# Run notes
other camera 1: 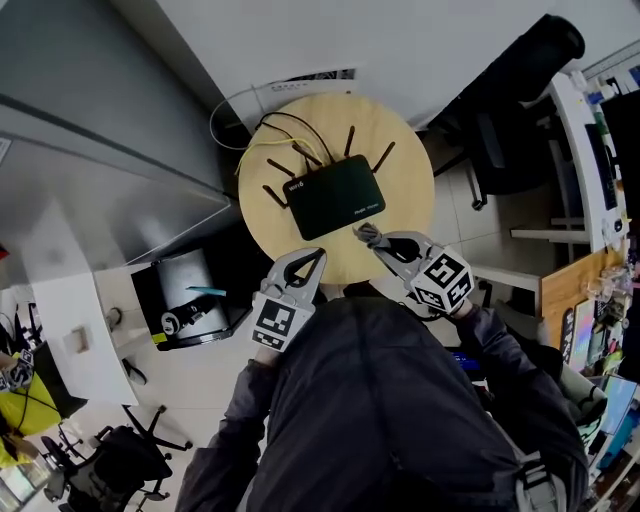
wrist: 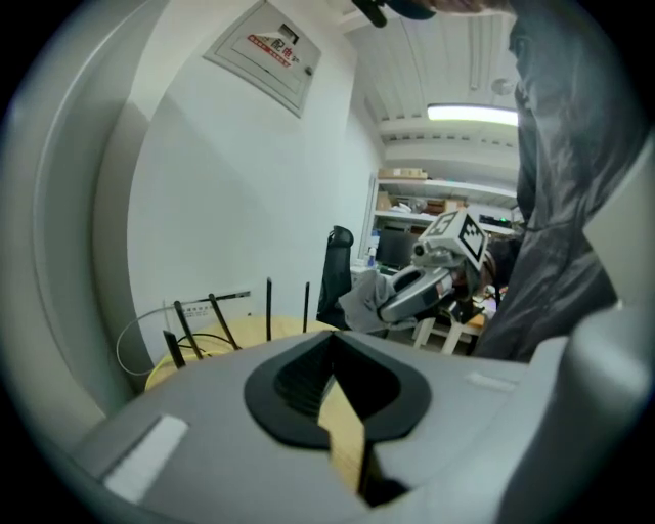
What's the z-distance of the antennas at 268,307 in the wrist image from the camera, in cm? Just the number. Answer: 34.0
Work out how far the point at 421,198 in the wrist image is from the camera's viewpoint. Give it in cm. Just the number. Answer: 188.8
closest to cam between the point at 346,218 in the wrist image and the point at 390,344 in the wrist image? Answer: point at 390,344 in the wrist image
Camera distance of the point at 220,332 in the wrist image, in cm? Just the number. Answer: 40.1
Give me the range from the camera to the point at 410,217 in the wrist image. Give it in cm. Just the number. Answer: 168.6
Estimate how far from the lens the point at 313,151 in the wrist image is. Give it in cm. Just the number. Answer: 66.1
